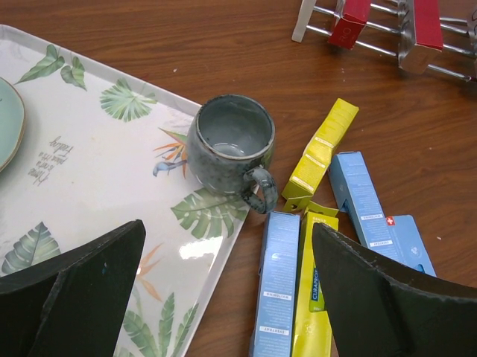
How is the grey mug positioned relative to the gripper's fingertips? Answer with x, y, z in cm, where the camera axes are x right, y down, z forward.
[-0.6, -7.8, 20.7]
